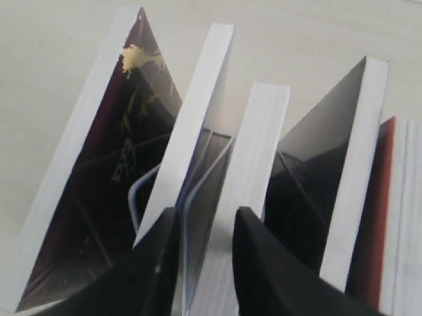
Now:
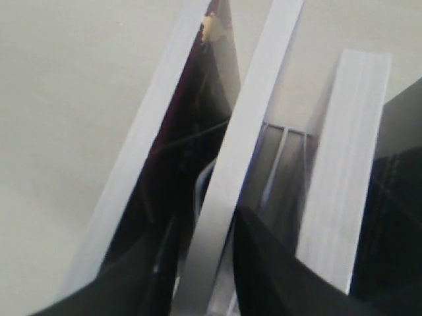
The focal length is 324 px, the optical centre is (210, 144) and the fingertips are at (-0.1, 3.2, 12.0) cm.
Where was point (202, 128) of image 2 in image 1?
[134, 142]
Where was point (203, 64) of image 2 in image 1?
[128, 87]
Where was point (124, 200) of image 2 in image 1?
[55, 204]
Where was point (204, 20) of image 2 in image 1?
[124, 52]
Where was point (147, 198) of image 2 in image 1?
[81, 205]
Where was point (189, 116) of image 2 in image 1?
[119, 132]
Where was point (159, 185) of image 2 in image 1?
[92, 193]
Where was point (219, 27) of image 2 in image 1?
[144, 55]
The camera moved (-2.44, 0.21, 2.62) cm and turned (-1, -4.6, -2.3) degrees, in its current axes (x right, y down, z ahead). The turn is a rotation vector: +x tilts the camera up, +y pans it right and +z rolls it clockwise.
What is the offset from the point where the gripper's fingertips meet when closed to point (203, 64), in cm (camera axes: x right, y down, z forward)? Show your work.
Same point in image 1: (128, 87)
Lens distortion: small
Corrected for the turn = (128, 87) rotated by (1, 4.6, 2.3) degrees = (157, 79)
Disparity in x = 157 - 203 = -46 px
Pixels from centre = 157 - 210 = -53 px
Depth = (focal length · move right - pixels from centre · move ahead) / disparity = (324 · (-2.44) - (-53) · 2.62) / (-46) = (-790.56 - (-138.86)) / (-46) = -651.7 / (-46) = 14.2 cm
Right of the camera = (x - centre x) · depth / focal length = (203 - 210) · 14.2 / 324 = -0.3 cm
Down from the camera = (y - centre y) · depth / focal length = (64 - 144) · 14.2 / 324 = -3.5 cm
Offset = (right, down, depth) - fingertips = (-0.3, -3.5, 14.2) - (-0.1, 3.2, 12.0) = (-0.2, -6.7, 2.2) cm
Between the fingers? no
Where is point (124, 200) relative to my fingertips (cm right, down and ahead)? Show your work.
Same point in image 1: (55, 204)
Lens distortion: small
Corrected for the turn = (55, 204) rotated by (1, 4.6, 2.3) degrees = (84, 191)
Disparity in x = 84 - 124 = -40 px
Pixels from centre = 84 - 210 = -126 px
Depth = (focal length · move right - pixels from centre · move ahead) / disparity = (324 · (-2.44) - (-126) · 2.62) / (-40) = (-790.56 - (-330.12)) / (-40) = -460.44 / (-40) = 11.5 cm
Right of the camera = (x - centre x) · depth / focal length = (124 - 210) · 11.5 / 324 = -3.1 cm
Down from the camera = (y - centre y) · depth / focal length = (200 - 144) · 11.5 / 324 = 2.0 cm
Offset = (right, down, depth) - fingertips = (-3.1, 2.0, 11.5) - (-0.1, 3.2, 12.0) = (-3.0, -1.2, -0.5) cm
Between the fingers? maybe
